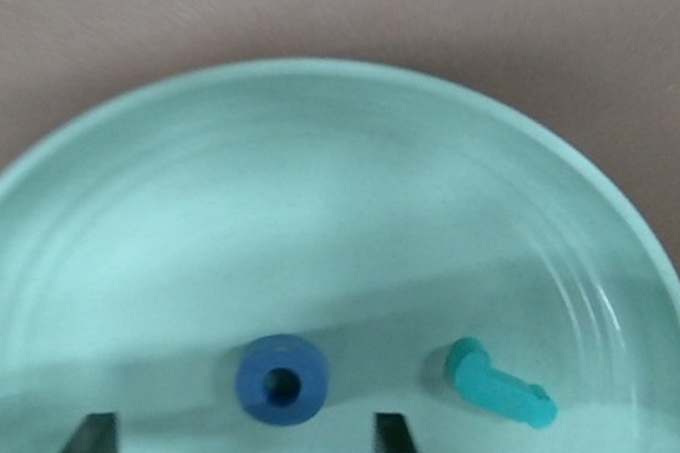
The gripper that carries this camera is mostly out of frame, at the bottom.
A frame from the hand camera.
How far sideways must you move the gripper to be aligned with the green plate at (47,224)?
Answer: 49 millimeters left.
